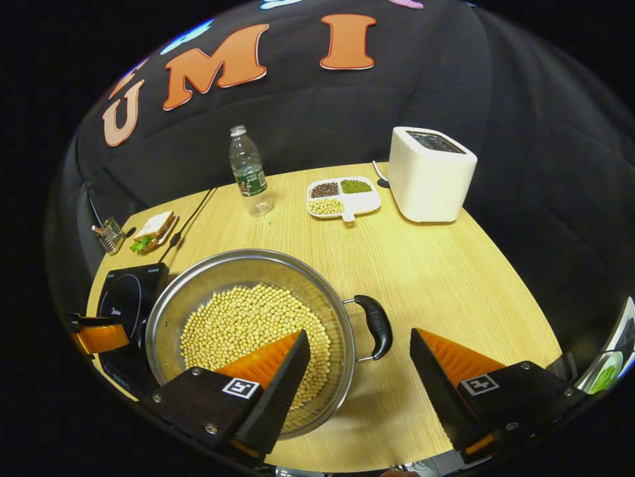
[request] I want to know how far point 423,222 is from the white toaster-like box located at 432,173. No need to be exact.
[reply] 14 cm
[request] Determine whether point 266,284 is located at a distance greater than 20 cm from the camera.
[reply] Yes
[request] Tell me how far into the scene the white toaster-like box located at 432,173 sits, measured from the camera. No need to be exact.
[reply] 27 cm
